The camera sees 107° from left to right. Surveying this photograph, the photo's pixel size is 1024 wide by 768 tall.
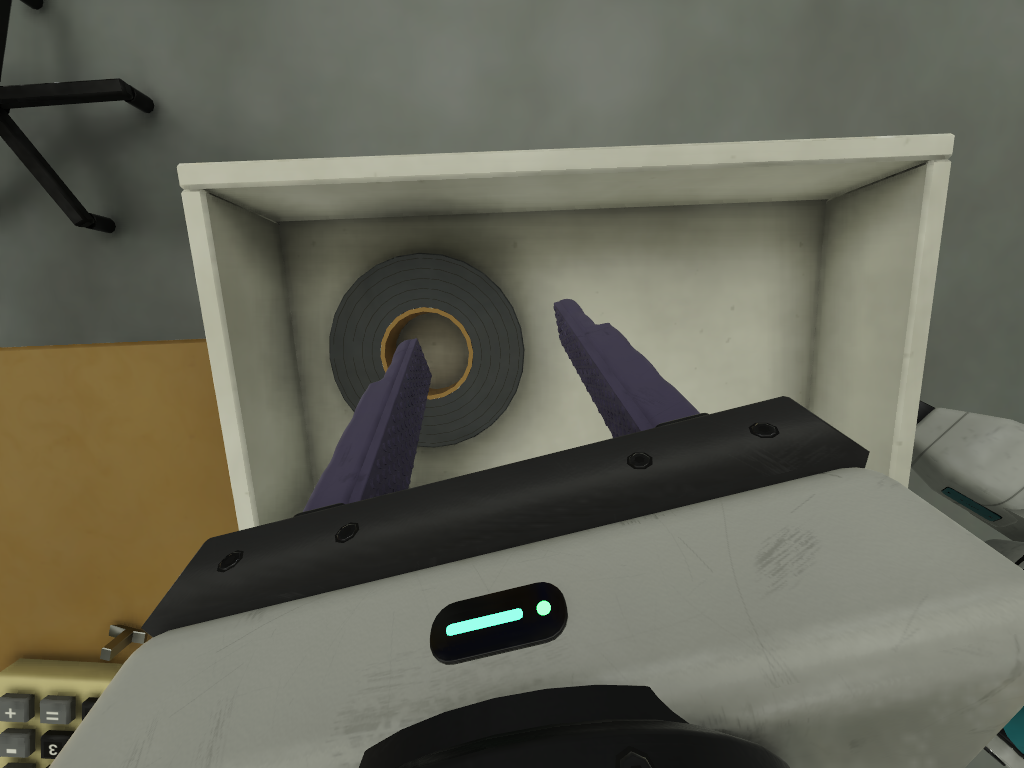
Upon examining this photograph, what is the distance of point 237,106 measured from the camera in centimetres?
95.8

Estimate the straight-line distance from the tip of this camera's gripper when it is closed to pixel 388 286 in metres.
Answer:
0.109

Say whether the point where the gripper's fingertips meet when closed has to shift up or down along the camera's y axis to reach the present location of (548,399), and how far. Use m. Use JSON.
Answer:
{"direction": "down", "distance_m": 0.037}

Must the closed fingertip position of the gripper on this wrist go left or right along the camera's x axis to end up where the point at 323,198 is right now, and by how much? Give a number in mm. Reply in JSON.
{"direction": "left", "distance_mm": 109}

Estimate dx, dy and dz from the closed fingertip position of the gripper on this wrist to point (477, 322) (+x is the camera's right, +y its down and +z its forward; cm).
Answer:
(-1.3, -2.1, 6.8)

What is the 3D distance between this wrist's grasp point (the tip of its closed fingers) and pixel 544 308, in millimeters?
109

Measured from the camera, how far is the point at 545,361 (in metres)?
0.308

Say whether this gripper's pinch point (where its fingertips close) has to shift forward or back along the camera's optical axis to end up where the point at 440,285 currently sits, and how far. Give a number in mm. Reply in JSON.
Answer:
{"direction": "forward", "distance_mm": 64}

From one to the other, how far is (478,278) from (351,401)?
13.1 centimetres

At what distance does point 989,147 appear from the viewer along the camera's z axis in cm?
100.3

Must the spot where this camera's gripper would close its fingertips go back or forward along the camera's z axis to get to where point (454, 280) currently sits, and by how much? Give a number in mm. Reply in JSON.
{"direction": "forward", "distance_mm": 63}

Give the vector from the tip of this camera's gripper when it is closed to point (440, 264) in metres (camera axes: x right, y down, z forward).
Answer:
(-0.039, -0.061, 0.061)

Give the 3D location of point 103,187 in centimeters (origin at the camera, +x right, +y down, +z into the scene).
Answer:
(-106.4, -51.2, 98.3)

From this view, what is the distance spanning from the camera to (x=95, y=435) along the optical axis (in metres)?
0.324

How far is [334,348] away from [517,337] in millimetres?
134

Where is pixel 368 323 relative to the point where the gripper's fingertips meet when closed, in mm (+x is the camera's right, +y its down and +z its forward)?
(-92, -20, 67)

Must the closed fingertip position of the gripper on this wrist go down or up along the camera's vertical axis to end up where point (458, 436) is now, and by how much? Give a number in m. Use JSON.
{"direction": "down", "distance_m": 0.064}

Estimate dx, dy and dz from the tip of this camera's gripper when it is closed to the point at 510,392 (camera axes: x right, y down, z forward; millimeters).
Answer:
(11, 30, 77)

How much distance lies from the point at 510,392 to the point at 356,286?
134 millimetres

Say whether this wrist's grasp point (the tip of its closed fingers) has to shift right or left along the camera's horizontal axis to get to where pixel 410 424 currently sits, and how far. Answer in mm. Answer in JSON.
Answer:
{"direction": "left", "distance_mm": 29}
